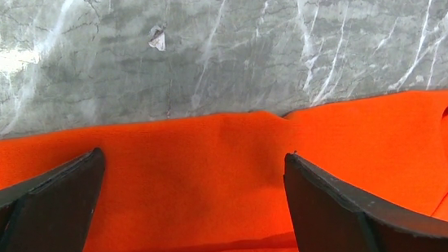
Query: Is the orange cloth at pixel (x=191, y=236) less than 7 cm from where the fingers end?
Result: yes
